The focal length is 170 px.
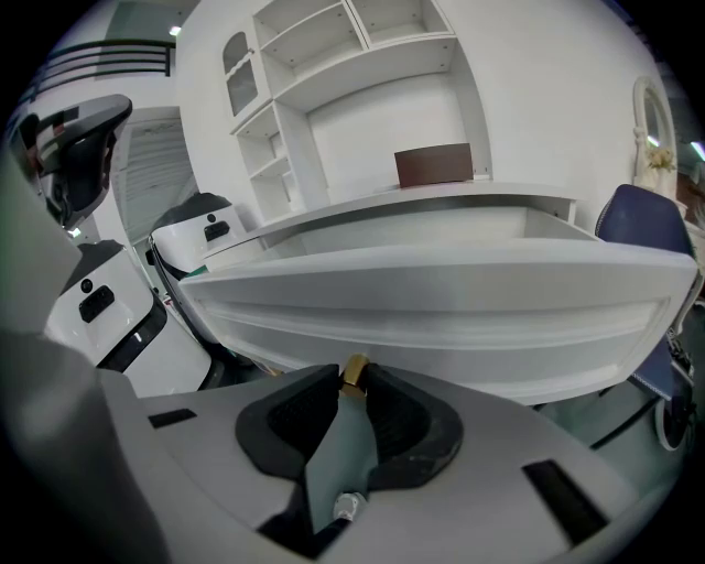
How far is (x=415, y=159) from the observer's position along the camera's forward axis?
34.7cm

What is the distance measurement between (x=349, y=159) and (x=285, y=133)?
0.31 meters

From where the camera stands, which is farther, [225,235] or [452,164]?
[225,235]

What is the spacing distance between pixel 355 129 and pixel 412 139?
258 millimetres

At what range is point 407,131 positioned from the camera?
53.9 cm

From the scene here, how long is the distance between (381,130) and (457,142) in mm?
324

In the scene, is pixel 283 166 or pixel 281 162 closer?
pixel 281 162

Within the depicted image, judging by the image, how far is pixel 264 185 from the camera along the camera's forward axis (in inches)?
27.58

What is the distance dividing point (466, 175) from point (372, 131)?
50.9cm

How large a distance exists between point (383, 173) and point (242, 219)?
3.417 ft

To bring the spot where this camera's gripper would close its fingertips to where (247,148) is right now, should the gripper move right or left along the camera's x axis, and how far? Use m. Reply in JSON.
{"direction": "left", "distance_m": 0.505}

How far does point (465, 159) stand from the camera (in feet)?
1.00

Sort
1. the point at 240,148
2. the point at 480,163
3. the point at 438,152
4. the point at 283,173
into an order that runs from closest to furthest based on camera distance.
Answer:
the point at 438,152 < the point at 480,163 < the point at 240,148 < the point at 283,173

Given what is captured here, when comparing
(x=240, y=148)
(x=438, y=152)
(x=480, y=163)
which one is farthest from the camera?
(x=240, y=148)

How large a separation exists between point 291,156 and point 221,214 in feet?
1.86

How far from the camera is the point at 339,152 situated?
66.7 cm

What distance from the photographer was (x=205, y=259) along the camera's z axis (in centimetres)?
47.2

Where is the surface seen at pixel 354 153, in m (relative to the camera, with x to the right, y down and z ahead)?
(-0.002, -0.595, 0.654)

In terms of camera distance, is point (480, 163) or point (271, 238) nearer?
point (271, 238)

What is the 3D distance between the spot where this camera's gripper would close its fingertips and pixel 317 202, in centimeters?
73.7

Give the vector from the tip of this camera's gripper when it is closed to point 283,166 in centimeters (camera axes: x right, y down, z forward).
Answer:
(-32.7, -59.7, 54.7)

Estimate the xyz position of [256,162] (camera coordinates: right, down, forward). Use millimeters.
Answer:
(-485, -591, 641)

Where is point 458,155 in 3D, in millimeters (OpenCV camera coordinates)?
(253, -308, 306)

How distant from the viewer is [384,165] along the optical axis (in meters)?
0.65

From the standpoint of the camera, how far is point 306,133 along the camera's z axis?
599 mm

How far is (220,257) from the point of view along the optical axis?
1.381 ft
